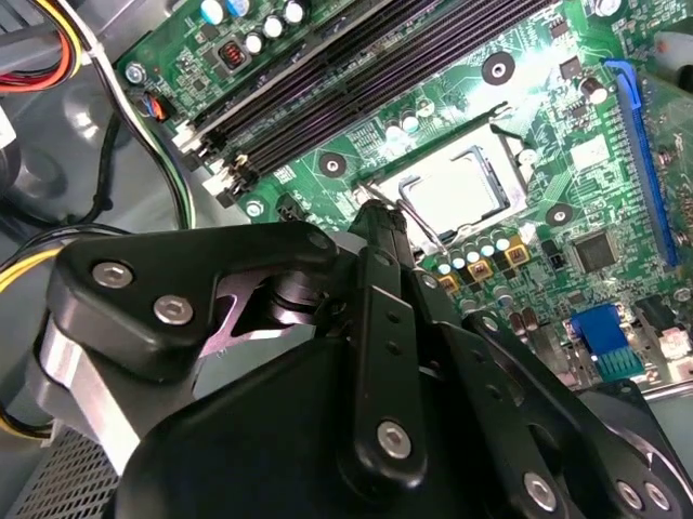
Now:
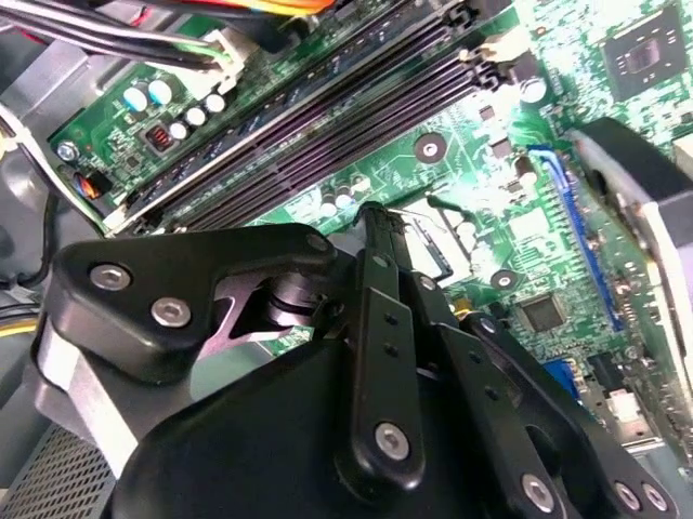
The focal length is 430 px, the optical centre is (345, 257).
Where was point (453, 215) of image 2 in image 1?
[514, 143]
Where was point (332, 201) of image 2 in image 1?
[397, 126]
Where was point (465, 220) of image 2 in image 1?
[526, 147]
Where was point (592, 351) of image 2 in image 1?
[641, 295]
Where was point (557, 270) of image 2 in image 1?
[613, 204]
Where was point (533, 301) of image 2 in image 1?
[586, 238]
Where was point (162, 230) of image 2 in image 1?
[221, 162]
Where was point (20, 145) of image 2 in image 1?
[94, 60]
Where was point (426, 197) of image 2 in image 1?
[488, 123]
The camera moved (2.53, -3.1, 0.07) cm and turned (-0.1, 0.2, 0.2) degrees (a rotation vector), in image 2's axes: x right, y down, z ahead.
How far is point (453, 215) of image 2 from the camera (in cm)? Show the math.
In image 1: (514, 143)
Lens distortion: small
Corrected for the turn = (514, 143) rotated by (0.1, -0.2, -0.2) degrees = (512, 142)
Disparity in y = 142 - 215 = -73 px
Pixels from centre = 142 - 257 = -115 px
Depth = (focal length * move down - pixels from centre * move ahead) / disparity = (430 * (-3.1) - (-115) * 0.07) / (-73) = (-1333 - (-8.05)) / (-73) = -1324.95 / (-73) = 18.2 cm
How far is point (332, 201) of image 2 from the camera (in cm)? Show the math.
In image 1: (397, 126)
Lens distortion: small
Corrected for the turn = (397, 126) rotated by (0.1, -0.2, -0.2) degrees = (395, 125)
Disparity in y = 125 - 201 = -76 px
Pixels from centre = 125 - 257 = -132 px
Depth = (focal length * move down - pixels from centre * move ahead) / disparity = (430 * (-3.1) - (-132) * 0.07) / (-76) = (-1333 - (-9.24)) / (-76) = -1323.76 / (-76) = 17.4 cm
